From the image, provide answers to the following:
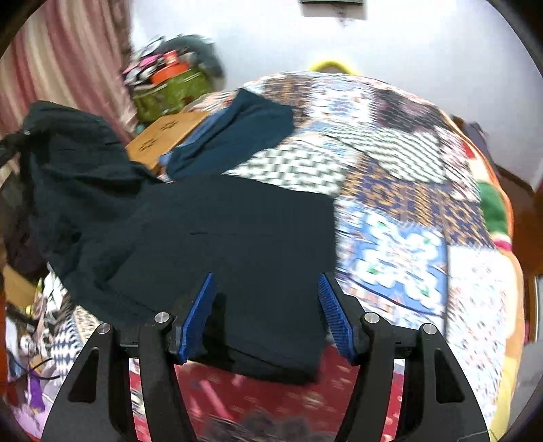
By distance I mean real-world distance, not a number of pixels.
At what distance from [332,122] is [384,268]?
435mm

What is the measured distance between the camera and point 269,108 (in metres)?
0.504

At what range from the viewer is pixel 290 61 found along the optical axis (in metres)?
1.133

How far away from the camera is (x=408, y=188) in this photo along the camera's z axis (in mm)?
316

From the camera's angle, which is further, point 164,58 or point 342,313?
point 164,58

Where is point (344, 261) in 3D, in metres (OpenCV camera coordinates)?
(0.085, 0.039, 0.213)

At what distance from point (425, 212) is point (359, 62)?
1294 millimetres

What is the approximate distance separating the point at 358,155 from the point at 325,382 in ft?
1.124

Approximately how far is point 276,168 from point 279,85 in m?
0.480

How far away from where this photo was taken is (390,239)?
9.33 inches

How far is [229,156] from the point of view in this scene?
0.444 meters

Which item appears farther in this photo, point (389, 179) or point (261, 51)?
point (261, 51)

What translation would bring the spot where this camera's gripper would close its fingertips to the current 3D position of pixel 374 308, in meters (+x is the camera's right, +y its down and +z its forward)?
(0.105, 0.044, 0.045)

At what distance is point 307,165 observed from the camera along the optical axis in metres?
0.318

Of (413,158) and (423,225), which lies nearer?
(423,225)

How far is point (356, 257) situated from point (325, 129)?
0.278 meters

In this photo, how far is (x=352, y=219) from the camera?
0.264 m

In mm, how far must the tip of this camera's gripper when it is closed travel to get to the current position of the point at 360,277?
121

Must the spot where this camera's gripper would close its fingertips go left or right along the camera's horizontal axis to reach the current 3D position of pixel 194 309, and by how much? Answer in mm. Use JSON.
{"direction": "left", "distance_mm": 32}

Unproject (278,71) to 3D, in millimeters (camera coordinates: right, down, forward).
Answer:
(91, -1125, 1237)

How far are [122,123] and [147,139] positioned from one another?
1018mm

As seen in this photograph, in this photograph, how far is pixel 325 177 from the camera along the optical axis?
310mm

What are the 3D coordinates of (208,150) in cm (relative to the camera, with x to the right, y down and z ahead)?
(-13.4, -17.8, 46.3)

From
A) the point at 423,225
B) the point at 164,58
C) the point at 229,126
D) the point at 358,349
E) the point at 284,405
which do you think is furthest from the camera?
the point at 164,58

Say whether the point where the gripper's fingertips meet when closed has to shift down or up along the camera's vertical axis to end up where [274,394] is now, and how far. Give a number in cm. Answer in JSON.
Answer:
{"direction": "down", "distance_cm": 8.0}

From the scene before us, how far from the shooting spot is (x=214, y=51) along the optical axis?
118.9cm

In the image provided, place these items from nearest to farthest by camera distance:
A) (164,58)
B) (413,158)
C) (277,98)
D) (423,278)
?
1. (423,278)
2. (413,158)
3. (277,98)
4. (164,58)
